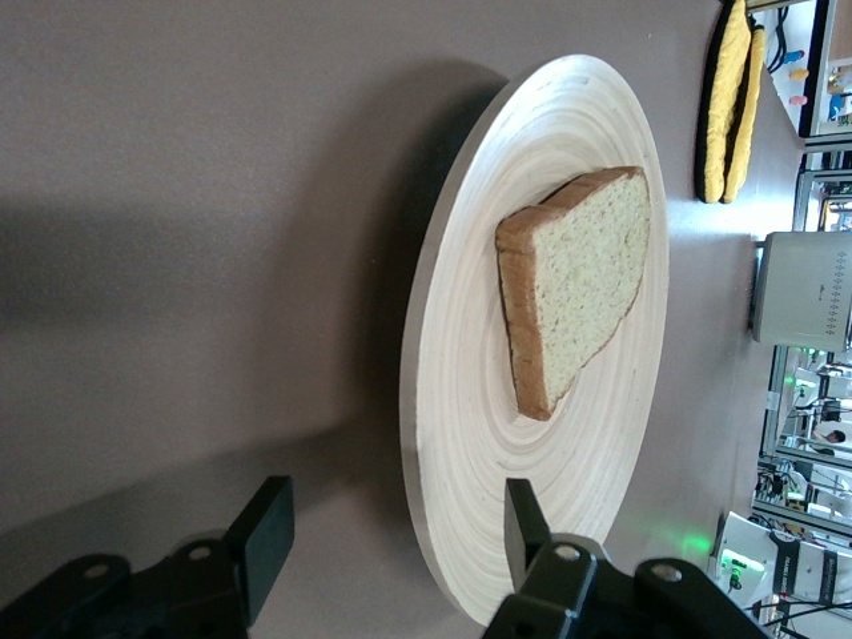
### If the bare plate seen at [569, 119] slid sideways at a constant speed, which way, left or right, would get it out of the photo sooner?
right

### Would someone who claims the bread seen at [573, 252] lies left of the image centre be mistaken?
yes

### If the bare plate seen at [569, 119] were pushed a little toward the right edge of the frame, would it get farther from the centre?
yes

